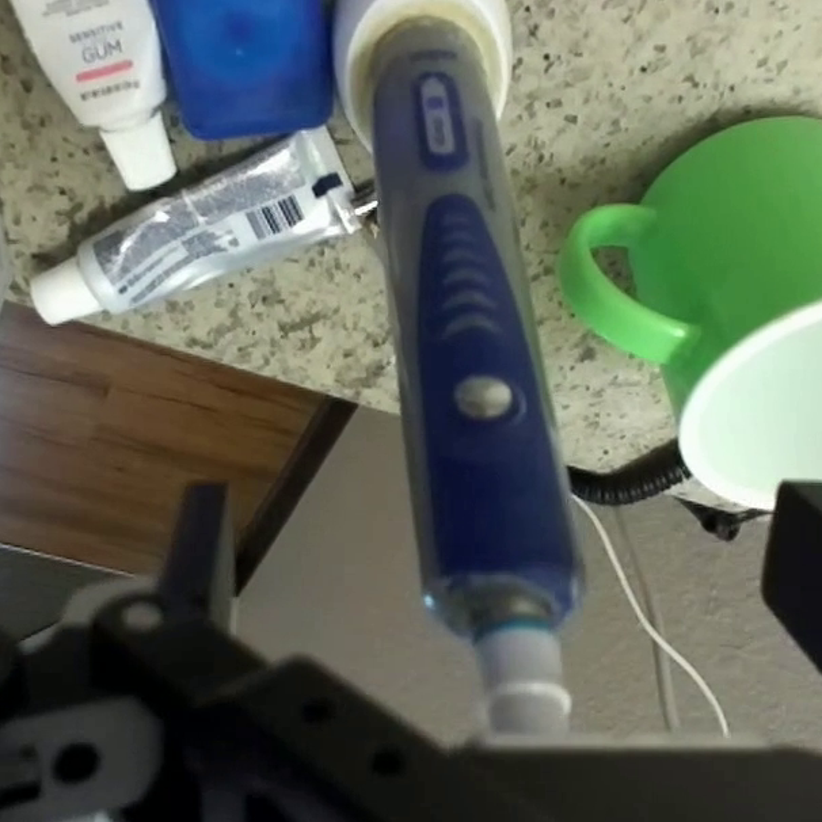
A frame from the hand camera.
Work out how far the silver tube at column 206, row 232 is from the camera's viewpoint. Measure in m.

roughly 0.298 m

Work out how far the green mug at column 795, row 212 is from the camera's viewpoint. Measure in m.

roughly 0.242 m

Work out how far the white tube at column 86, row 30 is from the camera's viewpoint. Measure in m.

roughly 0.255 m

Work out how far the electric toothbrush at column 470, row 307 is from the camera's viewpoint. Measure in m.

roughly 0.170 m

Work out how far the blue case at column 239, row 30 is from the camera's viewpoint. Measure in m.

roughly 0.246 m

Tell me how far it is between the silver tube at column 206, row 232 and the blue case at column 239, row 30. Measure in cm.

roughly 6.7 cm

